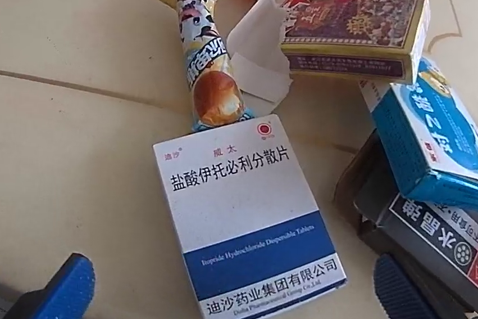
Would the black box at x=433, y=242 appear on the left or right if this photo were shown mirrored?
left
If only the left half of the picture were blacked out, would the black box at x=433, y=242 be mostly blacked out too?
no
